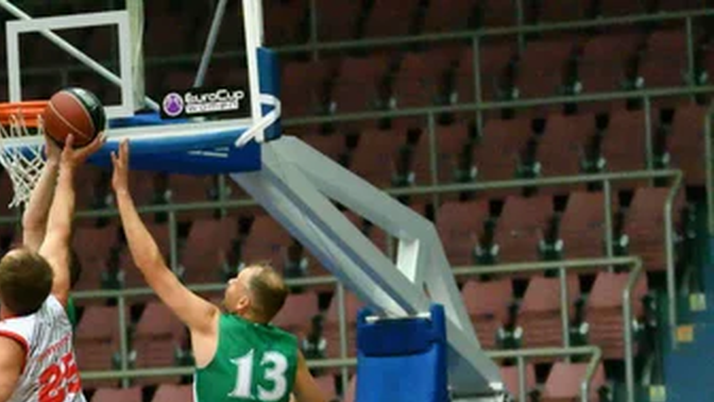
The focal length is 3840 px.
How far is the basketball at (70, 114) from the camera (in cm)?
1442.1
